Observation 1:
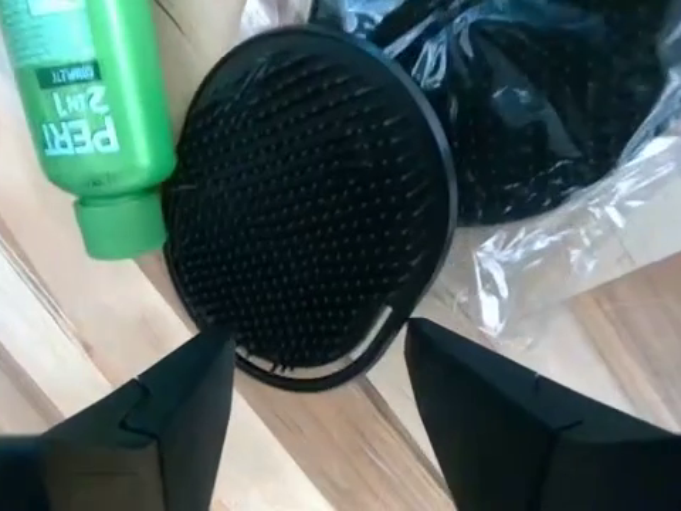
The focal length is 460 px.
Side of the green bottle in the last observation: left.
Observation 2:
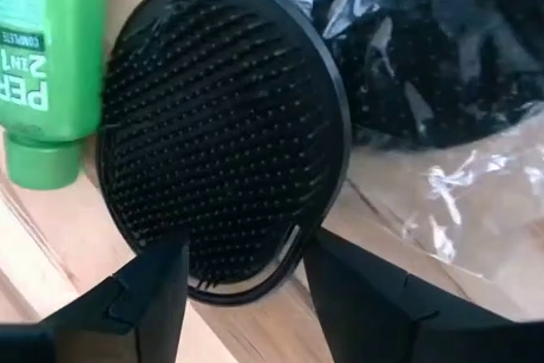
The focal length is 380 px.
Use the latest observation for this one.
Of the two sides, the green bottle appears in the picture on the left.
